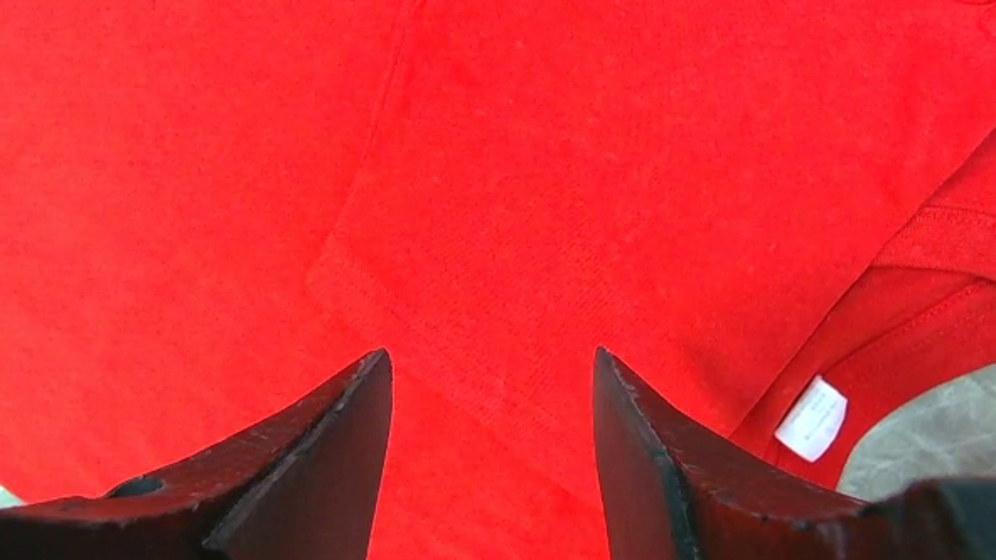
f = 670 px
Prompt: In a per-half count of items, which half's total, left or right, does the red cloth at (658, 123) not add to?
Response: Left.

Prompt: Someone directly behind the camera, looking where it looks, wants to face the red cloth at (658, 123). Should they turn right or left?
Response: Right.

